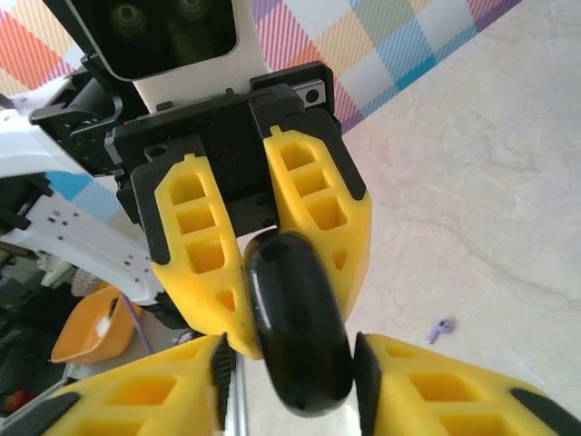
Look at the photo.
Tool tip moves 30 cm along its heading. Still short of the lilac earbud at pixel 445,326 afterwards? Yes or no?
no
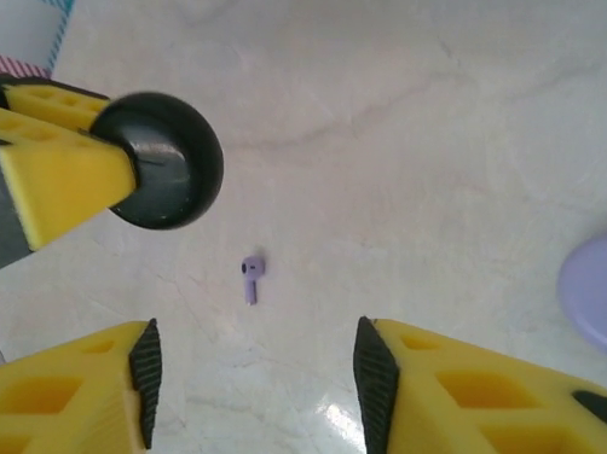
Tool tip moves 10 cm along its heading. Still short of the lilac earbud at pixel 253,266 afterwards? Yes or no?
yes
